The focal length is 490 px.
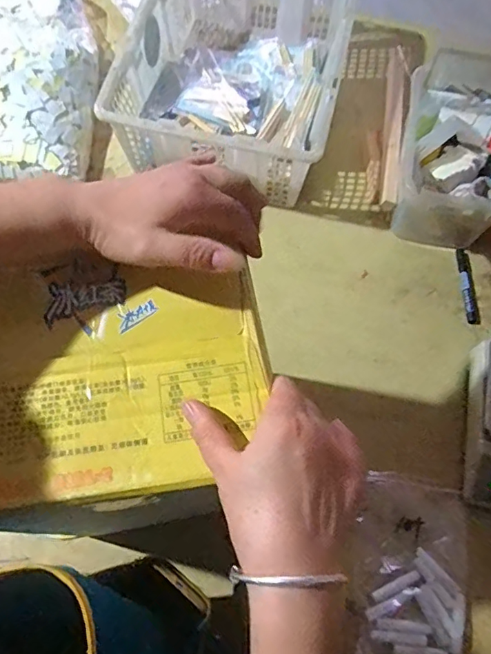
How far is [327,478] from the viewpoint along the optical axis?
29.7 cm

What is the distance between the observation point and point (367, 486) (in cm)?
69.0

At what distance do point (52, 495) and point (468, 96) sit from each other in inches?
34.48

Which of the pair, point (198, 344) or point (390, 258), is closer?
point (198, 344)

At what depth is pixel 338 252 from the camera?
86.2cm

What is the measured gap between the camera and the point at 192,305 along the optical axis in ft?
1.258

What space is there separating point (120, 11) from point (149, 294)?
0.957 m

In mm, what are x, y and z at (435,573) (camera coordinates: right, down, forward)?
(257, 334, 659)

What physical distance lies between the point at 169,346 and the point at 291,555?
17.0 centimetres

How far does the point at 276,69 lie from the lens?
95.4 centimetres

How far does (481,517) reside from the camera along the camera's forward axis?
687 millimetres

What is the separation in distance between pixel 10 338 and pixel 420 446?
23.00 inches

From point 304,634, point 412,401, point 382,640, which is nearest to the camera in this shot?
point 304,634

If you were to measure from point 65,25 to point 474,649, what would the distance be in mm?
1251

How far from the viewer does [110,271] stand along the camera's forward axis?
388 mm

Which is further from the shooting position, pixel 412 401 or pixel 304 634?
pixel 412 401

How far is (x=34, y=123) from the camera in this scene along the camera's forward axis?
84.7 centimetres

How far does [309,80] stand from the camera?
3.083ft

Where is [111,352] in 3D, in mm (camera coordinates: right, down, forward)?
(-100, 19, 367)

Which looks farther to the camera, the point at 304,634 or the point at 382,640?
the point at 382,640

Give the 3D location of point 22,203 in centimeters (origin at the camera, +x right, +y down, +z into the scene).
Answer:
(-15.3, -8.4, 34.1)

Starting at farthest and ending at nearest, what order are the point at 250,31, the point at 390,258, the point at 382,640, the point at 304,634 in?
the point at 250,31, the point at 390,258, the point at 382,640, the point at 304,634

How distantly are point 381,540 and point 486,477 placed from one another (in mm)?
171
